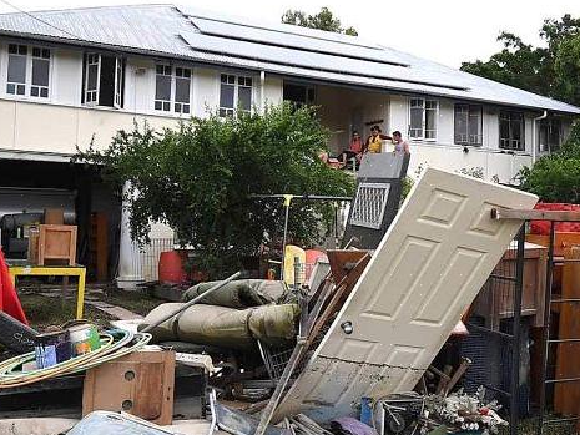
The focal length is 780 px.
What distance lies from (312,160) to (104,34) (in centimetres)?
702

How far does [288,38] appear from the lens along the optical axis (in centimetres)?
2426

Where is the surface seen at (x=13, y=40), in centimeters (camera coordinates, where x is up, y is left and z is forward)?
(368, 573, 1725)

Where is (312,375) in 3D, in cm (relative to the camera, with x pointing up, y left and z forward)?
(-101, -14, 491)

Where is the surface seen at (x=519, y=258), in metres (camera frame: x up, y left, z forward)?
(-0.28, -1.60, 5.27)

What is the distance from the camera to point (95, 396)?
190 inches

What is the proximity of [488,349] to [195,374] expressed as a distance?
233 cm

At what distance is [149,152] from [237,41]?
8227 millimetres

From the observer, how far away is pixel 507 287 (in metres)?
5.95

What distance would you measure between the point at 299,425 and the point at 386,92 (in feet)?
55.3

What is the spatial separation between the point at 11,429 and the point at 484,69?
2963cm

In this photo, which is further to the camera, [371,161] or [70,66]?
[70,66]

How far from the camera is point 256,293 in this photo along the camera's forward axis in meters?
6.68

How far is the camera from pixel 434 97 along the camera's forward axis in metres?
21.4

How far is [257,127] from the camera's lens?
13.4 metres

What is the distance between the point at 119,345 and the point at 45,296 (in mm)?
10053

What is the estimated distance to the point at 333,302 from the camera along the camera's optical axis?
202 inches

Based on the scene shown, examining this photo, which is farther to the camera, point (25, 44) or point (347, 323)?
point (25, 44)

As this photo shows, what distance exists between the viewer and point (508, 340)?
5783mm

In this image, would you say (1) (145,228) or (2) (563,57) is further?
(2) (563,57)

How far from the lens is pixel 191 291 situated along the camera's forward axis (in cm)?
749

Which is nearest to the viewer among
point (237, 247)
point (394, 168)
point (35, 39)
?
point (394, 168)

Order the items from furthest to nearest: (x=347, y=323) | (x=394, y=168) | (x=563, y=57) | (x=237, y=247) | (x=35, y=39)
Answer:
(x=563, y=57)
(x=35, y=39)
(x=237, y=247)
(x=394, y=168)
(x=347, y=323)
